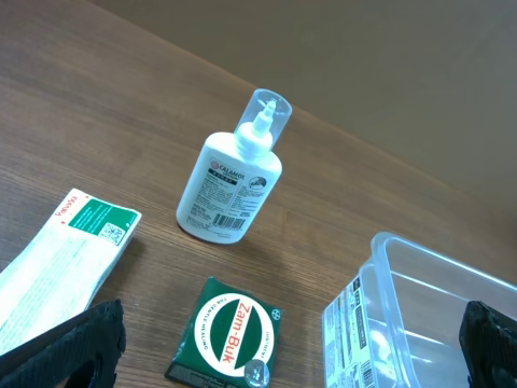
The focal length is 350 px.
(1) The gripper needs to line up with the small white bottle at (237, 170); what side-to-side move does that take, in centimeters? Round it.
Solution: Probably 4 centimeters left.
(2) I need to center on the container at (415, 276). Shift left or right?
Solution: From what I can see, right.
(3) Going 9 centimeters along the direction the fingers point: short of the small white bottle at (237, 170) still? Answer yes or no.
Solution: yes
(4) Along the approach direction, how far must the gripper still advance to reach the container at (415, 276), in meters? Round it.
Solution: I'd say 0.16 meters.
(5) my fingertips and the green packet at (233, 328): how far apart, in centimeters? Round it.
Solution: 15 centimeters from the fingertips.
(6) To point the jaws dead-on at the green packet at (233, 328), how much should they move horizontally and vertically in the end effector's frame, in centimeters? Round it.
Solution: Go 4 centimeters left and 11 centimeters down.
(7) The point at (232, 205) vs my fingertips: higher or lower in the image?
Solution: In the image, the point at (232, 205) appears higher than the fingertips.
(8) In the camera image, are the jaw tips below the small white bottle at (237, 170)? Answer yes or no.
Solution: Yes.
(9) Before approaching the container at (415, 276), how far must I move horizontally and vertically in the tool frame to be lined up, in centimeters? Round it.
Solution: The gripper should go 10 centimeters right and 11 centimeters down.
